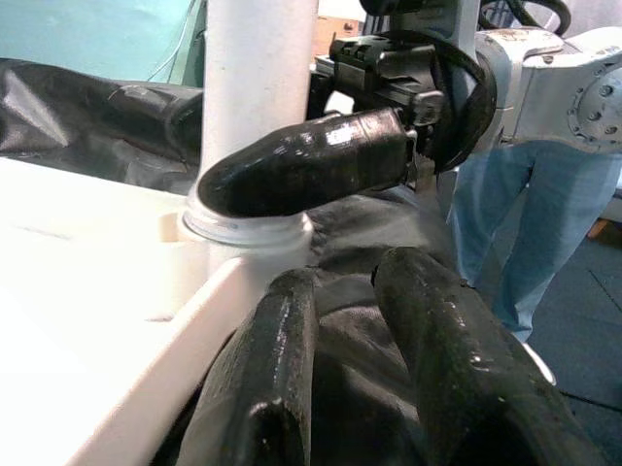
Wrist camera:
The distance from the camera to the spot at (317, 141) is 4.5 inches.
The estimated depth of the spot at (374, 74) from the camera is 5.9 inches.
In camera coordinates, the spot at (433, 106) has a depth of 5.6 inches.
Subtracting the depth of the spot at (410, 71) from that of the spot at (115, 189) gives 1.5 inches.
